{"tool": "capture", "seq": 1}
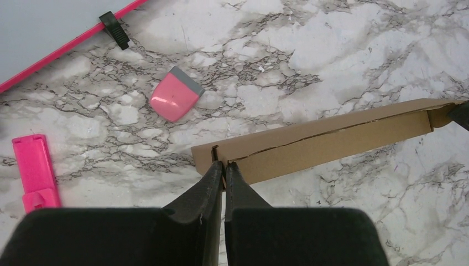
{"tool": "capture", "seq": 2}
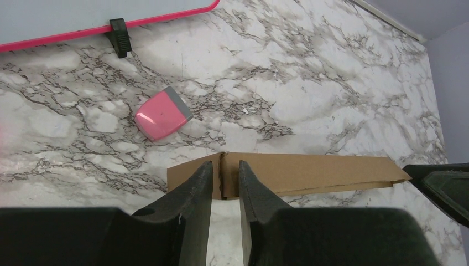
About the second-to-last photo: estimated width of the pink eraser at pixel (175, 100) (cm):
4.2
